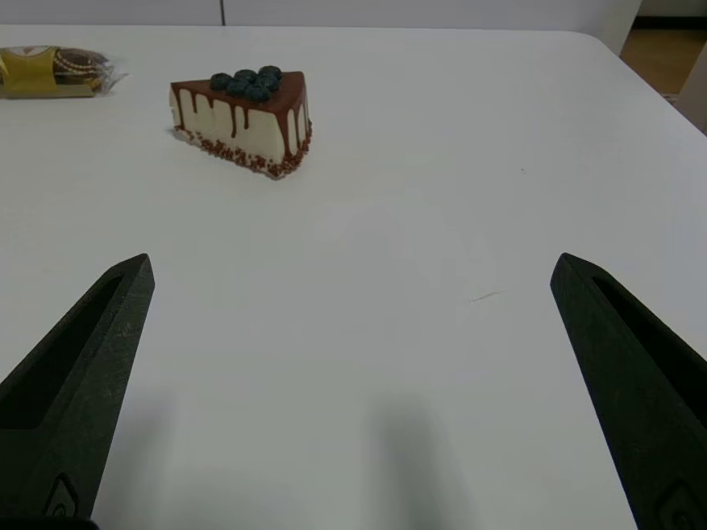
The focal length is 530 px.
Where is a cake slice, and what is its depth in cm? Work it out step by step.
Position in the image: (242, 111)
Endpoints: (235, 75), (247, 166)
Span in the image = √((247 − 235)² + (166 − 75)²) = 92 px
Real span ≈ 5.7 cm
Distance = focal length × real span / span in the image = 530 × 5.7 / 92 = 32.8 cm
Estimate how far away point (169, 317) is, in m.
0.251
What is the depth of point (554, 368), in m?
0.230
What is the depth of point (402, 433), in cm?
20.6
